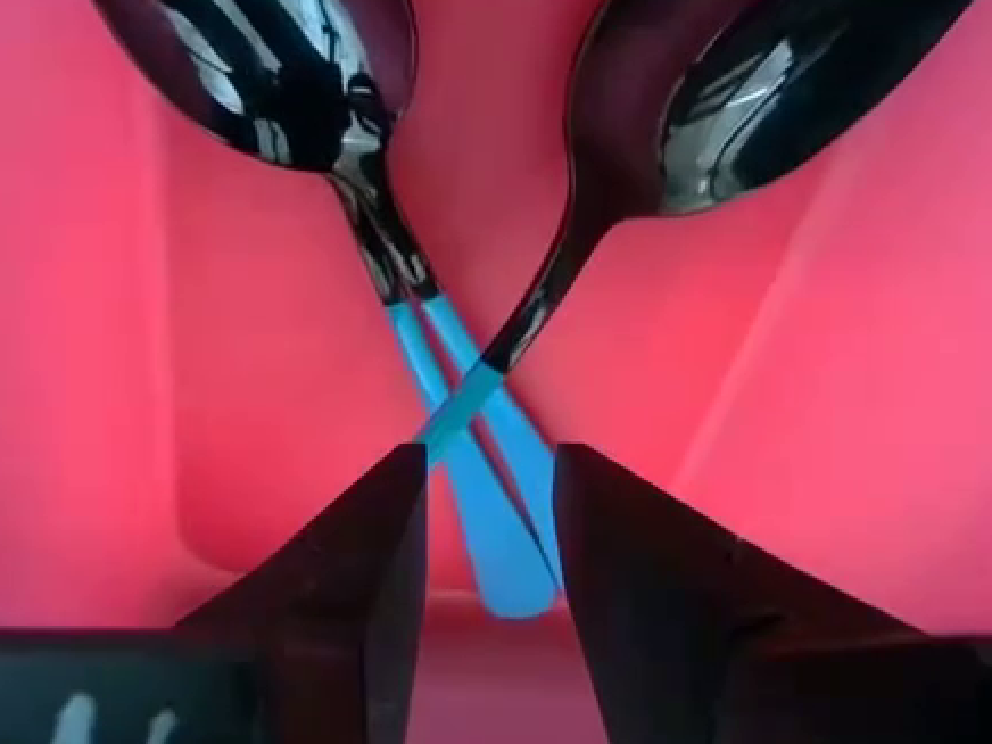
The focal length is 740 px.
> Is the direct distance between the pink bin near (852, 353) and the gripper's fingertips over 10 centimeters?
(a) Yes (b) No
(b) No
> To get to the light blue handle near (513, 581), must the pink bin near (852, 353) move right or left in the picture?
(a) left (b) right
(a) left
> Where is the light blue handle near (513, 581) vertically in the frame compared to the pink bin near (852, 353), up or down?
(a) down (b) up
(a) down
